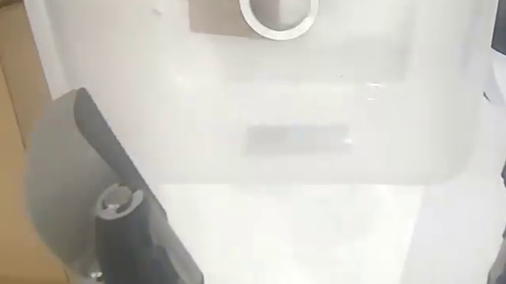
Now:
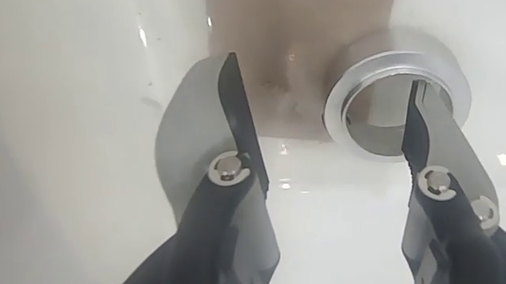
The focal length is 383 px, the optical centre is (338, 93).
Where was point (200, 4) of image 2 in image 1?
out of view
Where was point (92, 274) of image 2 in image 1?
hidden
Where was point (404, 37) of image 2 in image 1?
out of view
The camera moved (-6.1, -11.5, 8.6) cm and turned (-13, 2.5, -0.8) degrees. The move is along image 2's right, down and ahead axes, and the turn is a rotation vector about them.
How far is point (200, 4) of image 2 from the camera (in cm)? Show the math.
In image 1: out of view, so can't triangulate
Depth by eye ≈ 11.9 cm
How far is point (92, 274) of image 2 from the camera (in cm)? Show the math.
In image 1: hidden, so can't triangulate
Depth by eye ≈ 21.3 cm
